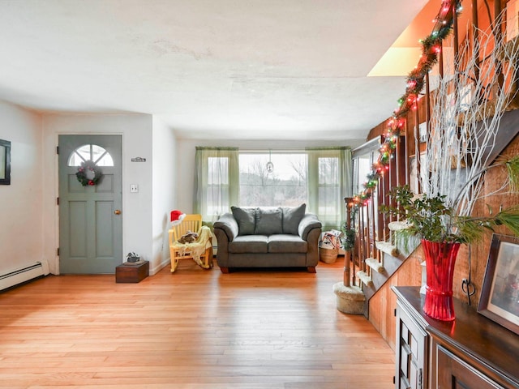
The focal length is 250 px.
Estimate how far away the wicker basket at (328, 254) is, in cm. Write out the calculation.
Edges: (319, 255), (338, 255)
Physical size: about 31.8 cm
Size in pixels = 338 - 319 = 19 px
Depth = focal length * physical size / size in pixels = 250 * 31.8 / 19 = 418.4 cm
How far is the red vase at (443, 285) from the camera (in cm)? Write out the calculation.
Edges: (441, 242), (435, 319)
Physical size: about 32.2 cm
Size in pixels = sqrt((441 - 435)^2 + (319 - 242)^2) = 77 px
Depth = focal length * physical size / size in pixels = 250 * 32.2 / 77 = 104.5 cm
